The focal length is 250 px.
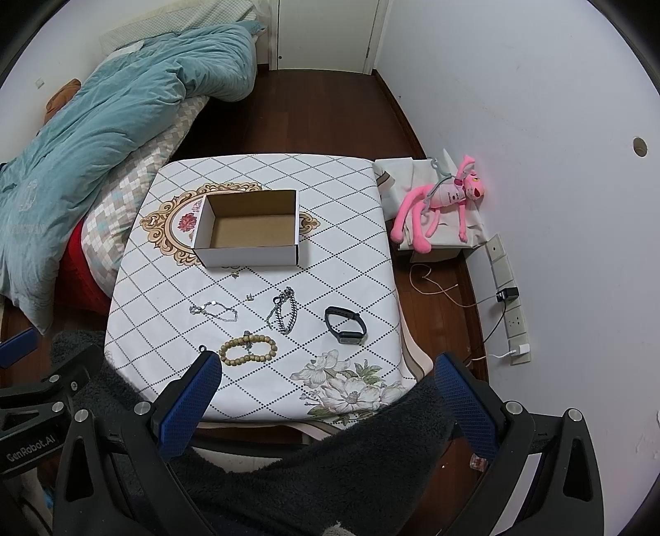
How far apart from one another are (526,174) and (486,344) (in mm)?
613

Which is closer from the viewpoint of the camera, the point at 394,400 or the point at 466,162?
the point at 394,400

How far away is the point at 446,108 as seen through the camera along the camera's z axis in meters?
0.88

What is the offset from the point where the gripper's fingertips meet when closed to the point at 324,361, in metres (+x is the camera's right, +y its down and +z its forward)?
(-0.008, 0.094, 0.267)

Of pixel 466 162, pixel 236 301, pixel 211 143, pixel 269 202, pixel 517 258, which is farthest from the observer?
pixel 211 143

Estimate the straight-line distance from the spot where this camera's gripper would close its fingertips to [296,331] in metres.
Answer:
0.29

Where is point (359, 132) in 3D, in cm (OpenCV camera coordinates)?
(18.8, -88.0, 132.0)

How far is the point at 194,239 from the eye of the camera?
37.9cm

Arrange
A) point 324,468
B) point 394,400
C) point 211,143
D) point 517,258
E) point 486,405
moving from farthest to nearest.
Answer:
1. point 211,143
2. point 517,258
3. point 394,400
4. point 324,468
5. point 486,405

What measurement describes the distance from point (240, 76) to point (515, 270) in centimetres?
141.2

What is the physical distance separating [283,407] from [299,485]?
0.422ft

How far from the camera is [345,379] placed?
38.9 cm

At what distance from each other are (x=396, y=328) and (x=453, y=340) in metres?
0.60

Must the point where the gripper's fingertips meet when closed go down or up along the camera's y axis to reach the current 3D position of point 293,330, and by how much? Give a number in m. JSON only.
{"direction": "down", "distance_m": 0.046}

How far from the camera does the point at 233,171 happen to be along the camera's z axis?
0.54 m

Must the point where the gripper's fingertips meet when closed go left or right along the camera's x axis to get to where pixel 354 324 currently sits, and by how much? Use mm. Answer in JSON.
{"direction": "right", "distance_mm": 43}

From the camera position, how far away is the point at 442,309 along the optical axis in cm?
92.8

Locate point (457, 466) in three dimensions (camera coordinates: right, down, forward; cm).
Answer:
(52.3, 75.0, 72.5)

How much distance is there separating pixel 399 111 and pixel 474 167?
93.6 centimetres

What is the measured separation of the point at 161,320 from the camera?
0.39 meters

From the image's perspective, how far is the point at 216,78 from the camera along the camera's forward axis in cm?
68.5

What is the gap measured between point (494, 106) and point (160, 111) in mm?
1068

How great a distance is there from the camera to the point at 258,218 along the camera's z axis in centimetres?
48.6

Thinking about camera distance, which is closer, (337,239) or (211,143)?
(337,239)

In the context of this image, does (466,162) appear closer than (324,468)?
No

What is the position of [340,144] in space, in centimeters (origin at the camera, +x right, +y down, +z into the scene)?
(7.0, -74.8, 125.4)

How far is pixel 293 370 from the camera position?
0.39 m
